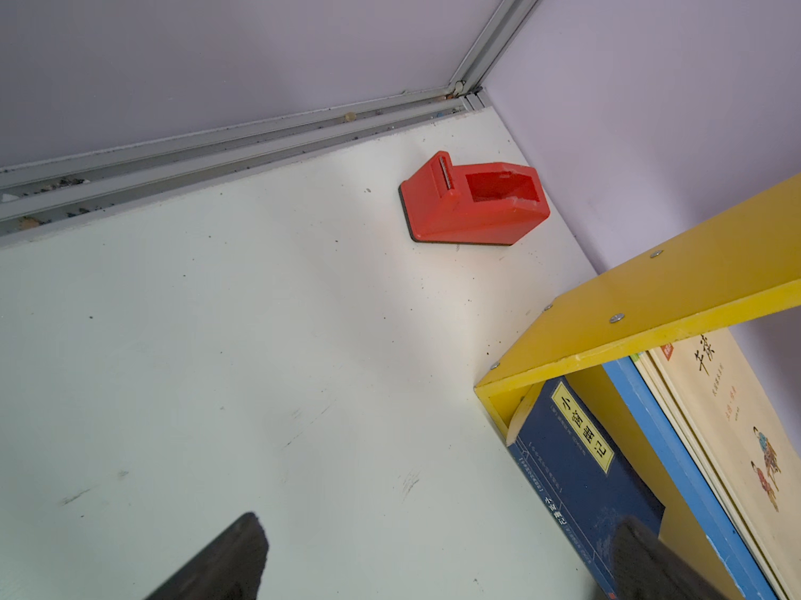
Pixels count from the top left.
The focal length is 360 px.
Would 400 mm of travel straight ahead put the fingertips further forward than the red tape dispenser? Reply YES or NO. -> YES
Moving the navy book horizontally to reach the red tape dispenser: right or left? -> left
Vertically in the image, from the red tape dispenser to the navy book: up or down? -> down
Will the fingertips go beyond the navy book if the gripper is pushed forward 400 mm? Reply YES or NO. -> YES
